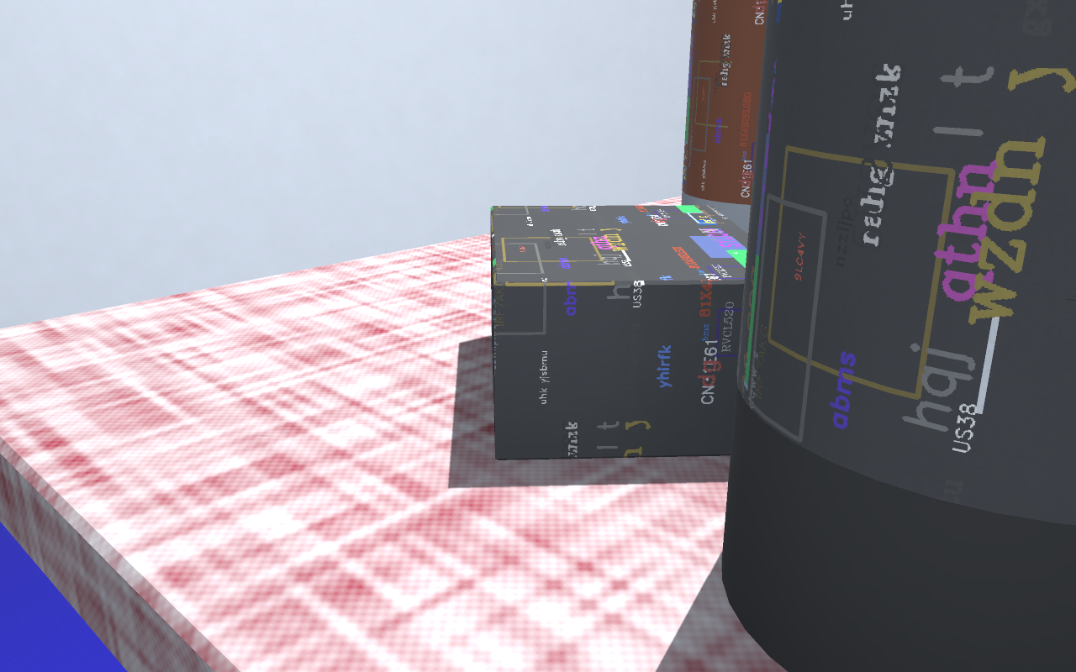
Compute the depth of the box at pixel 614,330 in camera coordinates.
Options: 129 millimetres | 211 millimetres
211 millimetres
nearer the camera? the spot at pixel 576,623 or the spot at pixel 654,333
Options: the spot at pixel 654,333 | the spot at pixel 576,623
the spot at pixel 576,623
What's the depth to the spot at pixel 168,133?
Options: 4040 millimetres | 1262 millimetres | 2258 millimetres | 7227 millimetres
2258 millimetres
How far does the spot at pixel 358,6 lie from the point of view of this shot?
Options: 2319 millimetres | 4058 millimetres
2319 millimetres
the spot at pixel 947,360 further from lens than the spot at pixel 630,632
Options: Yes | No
No
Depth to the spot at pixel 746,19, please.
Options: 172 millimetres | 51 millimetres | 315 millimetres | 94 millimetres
315 millimetres
